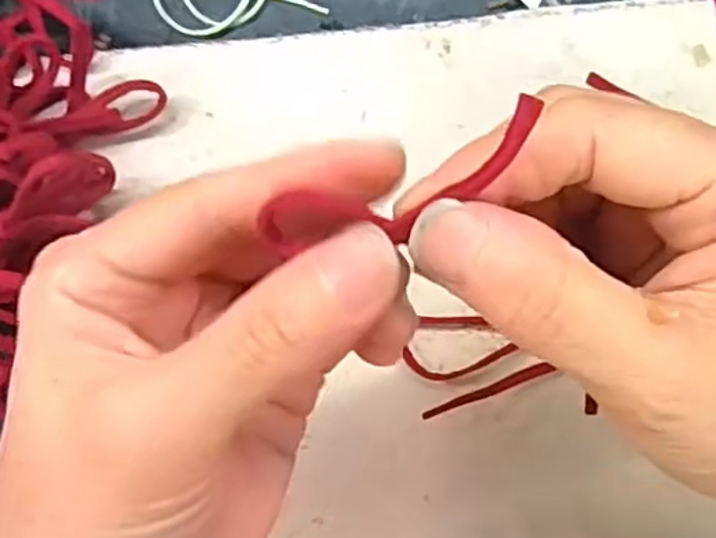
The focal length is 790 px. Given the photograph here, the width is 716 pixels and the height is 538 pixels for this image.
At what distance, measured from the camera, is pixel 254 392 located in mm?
151

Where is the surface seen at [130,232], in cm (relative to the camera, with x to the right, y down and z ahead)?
(-4.5, -0.7, 17.4)

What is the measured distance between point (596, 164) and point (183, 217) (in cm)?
8.4

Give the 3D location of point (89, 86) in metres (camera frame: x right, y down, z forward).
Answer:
(-0.094, -0.064, 0.315)

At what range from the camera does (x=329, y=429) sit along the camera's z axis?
0.320m

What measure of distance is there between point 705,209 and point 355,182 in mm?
68

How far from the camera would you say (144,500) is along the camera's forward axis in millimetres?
152

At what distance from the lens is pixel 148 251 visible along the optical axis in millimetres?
173

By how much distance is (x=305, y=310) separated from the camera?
152mm

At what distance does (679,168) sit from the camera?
0.143 meters

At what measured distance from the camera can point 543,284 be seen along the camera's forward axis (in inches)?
5.51

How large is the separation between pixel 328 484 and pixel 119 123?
6.20 inches

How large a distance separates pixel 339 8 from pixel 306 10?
14 mm

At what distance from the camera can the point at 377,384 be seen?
0.319 metres

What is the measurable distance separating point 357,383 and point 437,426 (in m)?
0.037

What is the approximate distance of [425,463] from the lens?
1.046ft

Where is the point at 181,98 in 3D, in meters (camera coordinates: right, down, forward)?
(-0.064, -0.063, 0.322)

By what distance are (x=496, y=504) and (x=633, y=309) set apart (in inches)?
7.83
